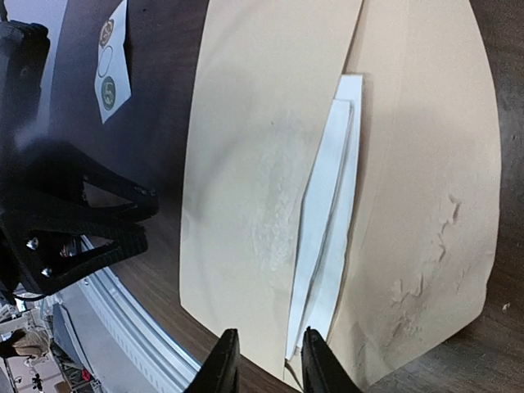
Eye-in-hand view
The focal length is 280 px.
How far the fingers are from the small white sticker card at <111, 78>?

Approximately 248 mm.

